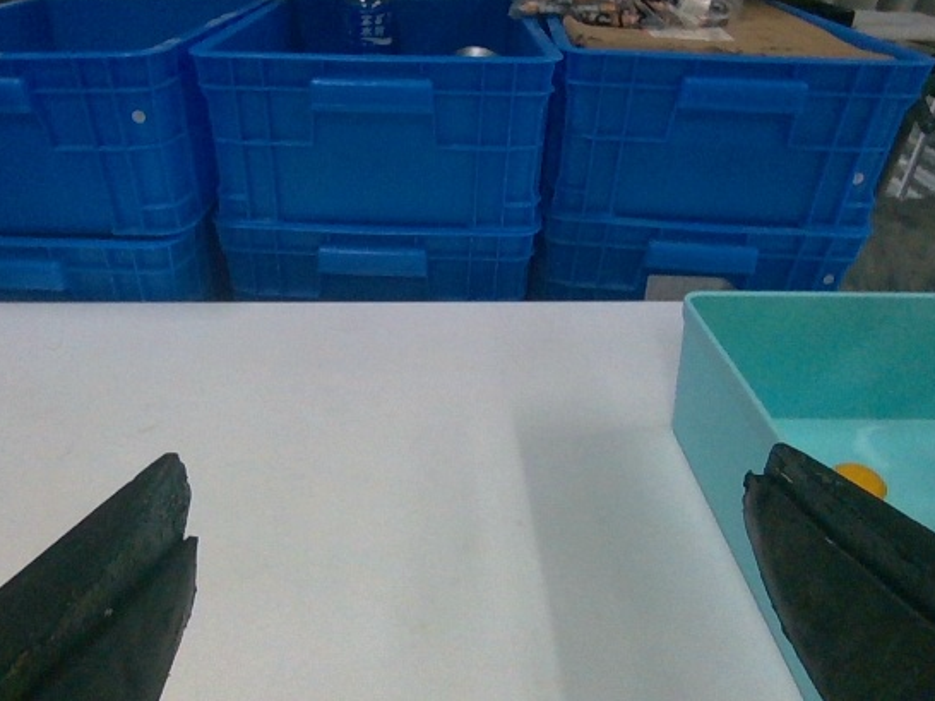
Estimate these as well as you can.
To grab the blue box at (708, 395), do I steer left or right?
right
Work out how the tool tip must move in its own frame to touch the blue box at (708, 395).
right by 6.5 inches, down by 7.3 inches, forward by 10.0 inches
